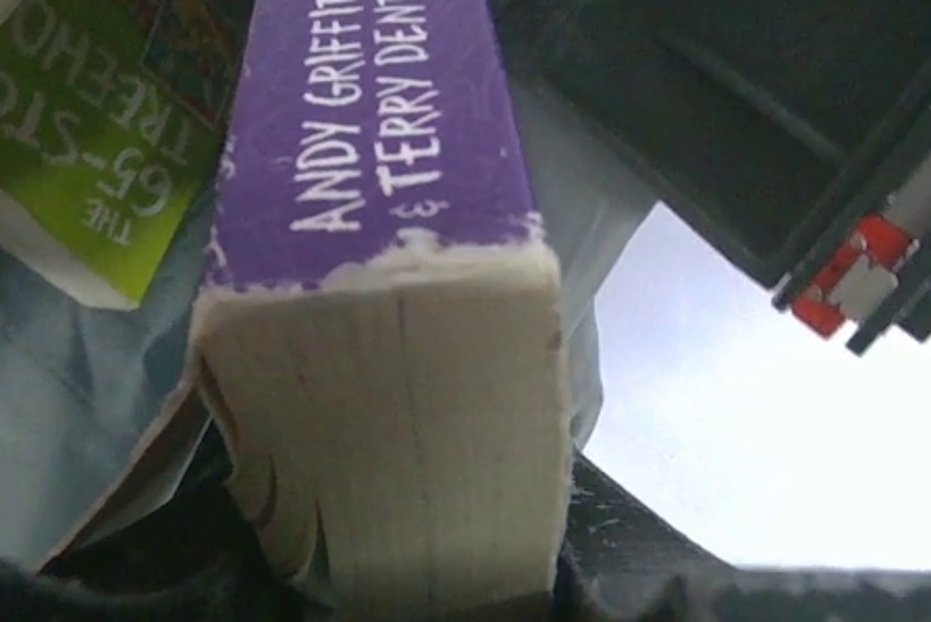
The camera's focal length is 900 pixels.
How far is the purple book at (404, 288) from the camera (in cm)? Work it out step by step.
Physical size ≈ 2.4 cm
Endpoints: (202, 288), (557, 288)
Size in the image = 557 - 202 = 355 px
Depth = focal length × physical size / size in the image = 900 × 2.4 / 355 = 6.1 cm
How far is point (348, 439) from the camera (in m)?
0.064
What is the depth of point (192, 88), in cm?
26.0
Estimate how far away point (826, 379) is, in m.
0.591
